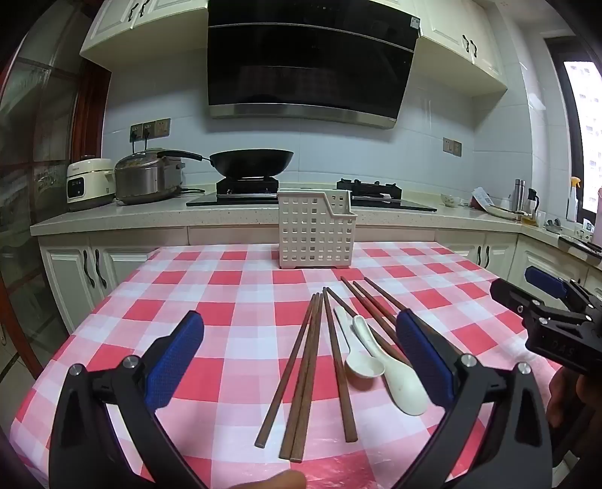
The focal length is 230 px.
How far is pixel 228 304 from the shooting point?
316 mm

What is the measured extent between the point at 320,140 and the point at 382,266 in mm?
838

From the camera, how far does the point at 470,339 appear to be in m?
0.23

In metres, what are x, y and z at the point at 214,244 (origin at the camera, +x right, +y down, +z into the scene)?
(-0.223, -0.009, 0.577)

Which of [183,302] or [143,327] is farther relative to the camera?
[183,302]

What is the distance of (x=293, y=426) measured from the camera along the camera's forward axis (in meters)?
0.14

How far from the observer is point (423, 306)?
313 mm

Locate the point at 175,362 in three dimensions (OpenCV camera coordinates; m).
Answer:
(-0.050, 0.046, 0.076)

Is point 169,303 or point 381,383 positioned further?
point 169,303

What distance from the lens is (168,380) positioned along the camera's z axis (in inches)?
2.64

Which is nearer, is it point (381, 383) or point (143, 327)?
point (381, 383)

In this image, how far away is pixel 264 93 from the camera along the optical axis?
2.772 feet

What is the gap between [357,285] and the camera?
14.96 inches

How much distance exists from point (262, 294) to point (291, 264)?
0.356 feet

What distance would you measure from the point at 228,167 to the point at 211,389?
0.68 metres

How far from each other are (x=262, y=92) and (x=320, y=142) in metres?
0.38

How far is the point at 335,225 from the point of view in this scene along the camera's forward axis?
424mm

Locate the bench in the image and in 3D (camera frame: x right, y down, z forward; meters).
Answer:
(226, 285), at (-0.123, 0.063, 0.372)
